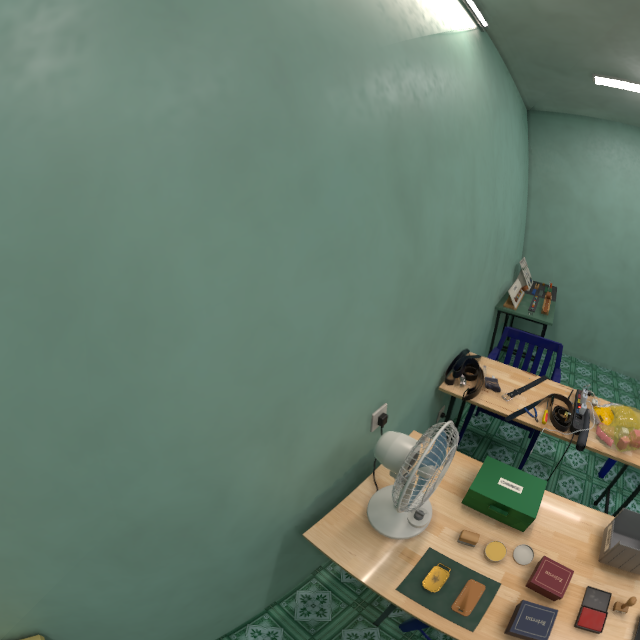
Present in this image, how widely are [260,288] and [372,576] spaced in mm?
793

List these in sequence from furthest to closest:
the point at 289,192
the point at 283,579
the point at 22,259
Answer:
the point at 283,579, the point at 289,192, the point at 22,259

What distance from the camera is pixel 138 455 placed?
15.79 inches

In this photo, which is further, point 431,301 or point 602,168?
point 602,168

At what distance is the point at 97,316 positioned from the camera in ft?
1.04

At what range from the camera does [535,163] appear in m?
2.40

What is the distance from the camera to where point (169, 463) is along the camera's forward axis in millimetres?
449

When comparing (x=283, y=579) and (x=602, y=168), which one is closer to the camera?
(x=283, y=579)

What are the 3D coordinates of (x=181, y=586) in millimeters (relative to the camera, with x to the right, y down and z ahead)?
(-380, 732, 524)

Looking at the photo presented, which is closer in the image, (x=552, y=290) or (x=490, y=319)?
(x=490, y=319)

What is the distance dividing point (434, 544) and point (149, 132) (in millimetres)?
1126

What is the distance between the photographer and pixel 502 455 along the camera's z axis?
5.497ft

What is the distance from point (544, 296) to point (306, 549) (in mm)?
2836

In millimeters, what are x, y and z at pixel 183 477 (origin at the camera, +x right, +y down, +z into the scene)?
(-262, 302, 477)

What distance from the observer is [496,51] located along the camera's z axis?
1.21 metres

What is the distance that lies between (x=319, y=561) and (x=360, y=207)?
4.898 feet

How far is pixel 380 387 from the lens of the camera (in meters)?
0.94

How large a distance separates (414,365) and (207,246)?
0.92m

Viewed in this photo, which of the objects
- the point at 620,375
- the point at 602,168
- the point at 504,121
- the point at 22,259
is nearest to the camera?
the point at 22,259

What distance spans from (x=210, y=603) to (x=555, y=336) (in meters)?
3.97

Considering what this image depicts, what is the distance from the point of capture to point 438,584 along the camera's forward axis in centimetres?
52.9

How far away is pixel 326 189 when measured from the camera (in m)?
0.55

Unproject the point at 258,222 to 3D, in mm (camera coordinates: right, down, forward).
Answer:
(-101, -159, 464)
